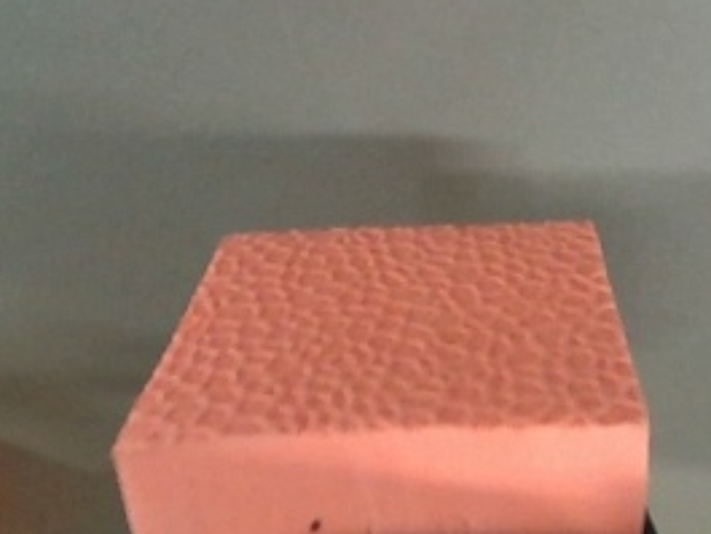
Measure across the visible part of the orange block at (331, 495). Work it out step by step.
Real size ≈ 5.8 cm
Endpoints: (124, 495), (645, 495)
Size in pixels = 645 - 124 = 521 px
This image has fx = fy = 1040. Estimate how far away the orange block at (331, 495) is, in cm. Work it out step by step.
Distance from the camera = focal length · real size / size in pixels = 1040 · 5.8 / 521 = 11.6 cm
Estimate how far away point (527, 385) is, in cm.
12.1
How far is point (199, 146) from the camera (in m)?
0.218
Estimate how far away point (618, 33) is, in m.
0.204
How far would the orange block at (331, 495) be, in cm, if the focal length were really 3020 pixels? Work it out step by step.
Distance from the camera = focal length · real size / size in pixels = 3020 · 5.8 / 521 = 33.6 cm
